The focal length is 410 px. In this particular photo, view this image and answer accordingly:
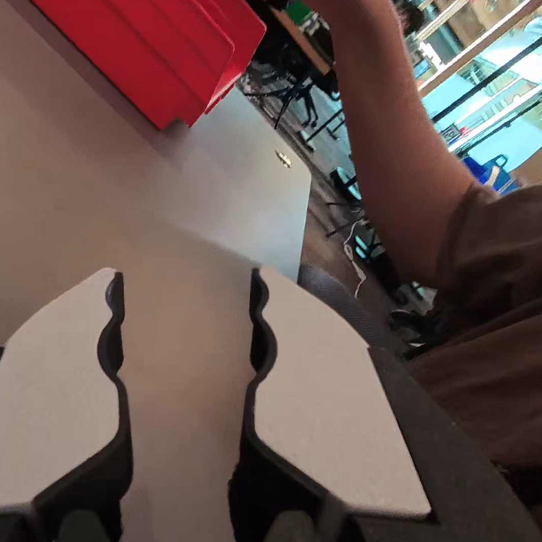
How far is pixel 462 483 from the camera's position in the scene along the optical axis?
6.9 cm

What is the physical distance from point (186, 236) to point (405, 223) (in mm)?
298

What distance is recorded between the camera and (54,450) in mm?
61

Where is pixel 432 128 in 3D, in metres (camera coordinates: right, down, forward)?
(0.162, -0.148, 0.491)

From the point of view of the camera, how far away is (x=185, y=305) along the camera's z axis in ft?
0.918

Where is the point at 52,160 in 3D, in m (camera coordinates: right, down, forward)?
(-0.147, -0.073, 0.254)

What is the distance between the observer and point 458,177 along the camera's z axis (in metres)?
0.519

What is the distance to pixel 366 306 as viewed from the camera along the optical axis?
2.799m

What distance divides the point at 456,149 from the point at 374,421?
18.156 feet

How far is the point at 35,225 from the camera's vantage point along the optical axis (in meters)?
0.213

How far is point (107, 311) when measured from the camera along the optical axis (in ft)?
0.316

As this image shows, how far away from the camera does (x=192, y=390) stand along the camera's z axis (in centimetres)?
24.0

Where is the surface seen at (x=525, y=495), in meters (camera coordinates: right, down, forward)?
(0.152, 0.141, 0.280)

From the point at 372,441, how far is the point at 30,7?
431mm

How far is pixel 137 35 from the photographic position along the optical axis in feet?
1.127
